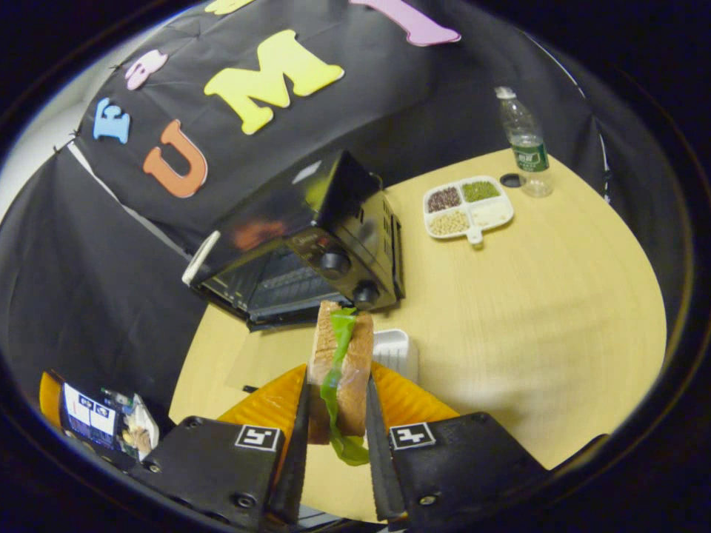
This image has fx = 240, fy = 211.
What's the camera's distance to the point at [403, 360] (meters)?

Maybe 0.250 m.

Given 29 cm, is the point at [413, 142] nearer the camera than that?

No

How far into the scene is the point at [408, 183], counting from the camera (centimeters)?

Depth: 54.6 cm.

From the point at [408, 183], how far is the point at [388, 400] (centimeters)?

I'd say 55.3 cm.

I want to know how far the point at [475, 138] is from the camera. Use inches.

18.5 in.

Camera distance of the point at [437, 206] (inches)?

Roughly 16.2 in.

